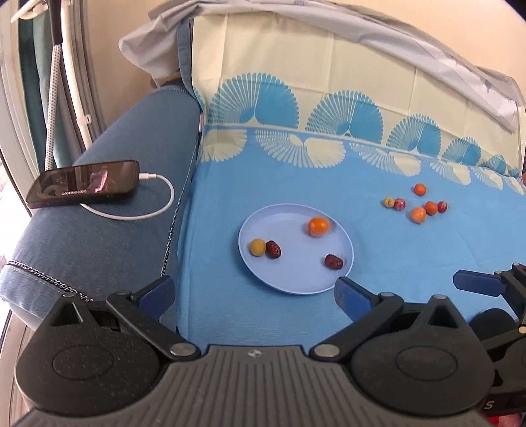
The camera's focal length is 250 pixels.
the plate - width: 19.9 cm.
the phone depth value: 25.3 cm.
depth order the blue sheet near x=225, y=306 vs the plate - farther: The plate.
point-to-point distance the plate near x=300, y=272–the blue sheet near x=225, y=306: 13.3 cm.
